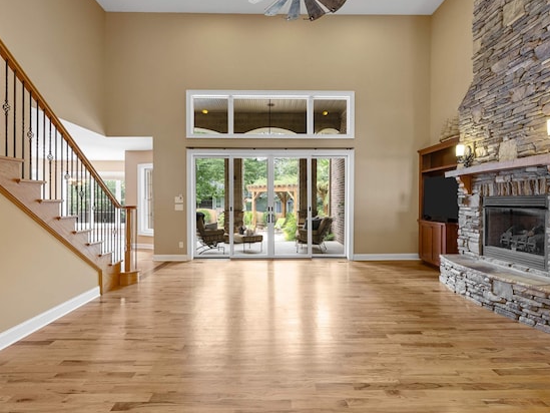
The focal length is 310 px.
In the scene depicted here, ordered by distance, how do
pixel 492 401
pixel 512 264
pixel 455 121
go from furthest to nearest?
pixel 455 121 → pixel 512 264 → pixel 492 401

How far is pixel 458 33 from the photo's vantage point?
5996 mm

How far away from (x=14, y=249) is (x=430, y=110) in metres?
7.60

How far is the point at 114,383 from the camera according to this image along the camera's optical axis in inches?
89.2

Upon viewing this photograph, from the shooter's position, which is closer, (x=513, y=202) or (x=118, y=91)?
(x=513, y=202)

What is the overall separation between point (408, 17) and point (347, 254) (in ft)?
17.8

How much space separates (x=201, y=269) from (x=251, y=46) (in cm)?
489

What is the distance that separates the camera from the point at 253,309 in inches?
150

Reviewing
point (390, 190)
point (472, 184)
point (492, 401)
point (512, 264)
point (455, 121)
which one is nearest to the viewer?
point (492, 401)

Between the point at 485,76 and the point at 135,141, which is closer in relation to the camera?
the point at 485,76

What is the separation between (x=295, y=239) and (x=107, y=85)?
535 cm

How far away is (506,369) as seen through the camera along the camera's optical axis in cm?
248

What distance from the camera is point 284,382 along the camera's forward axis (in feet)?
7.52

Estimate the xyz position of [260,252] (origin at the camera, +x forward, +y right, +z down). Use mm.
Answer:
(7176, -321, 1046)

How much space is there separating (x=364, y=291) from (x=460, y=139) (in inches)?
123

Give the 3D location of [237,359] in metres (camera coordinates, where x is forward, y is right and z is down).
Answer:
(2.62, -0.31, 1.28)

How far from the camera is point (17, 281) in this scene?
2995 mm

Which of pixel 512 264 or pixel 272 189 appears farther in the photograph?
pixel 272 189

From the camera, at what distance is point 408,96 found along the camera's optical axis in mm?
6966

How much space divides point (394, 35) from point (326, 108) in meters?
2.16

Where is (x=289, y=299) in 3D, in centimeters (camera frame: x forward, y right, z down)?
(418, 19, 124)

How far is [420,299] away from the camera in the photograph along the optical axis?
4.23 meters

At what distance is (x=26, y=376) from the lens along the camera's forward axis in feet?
7.71
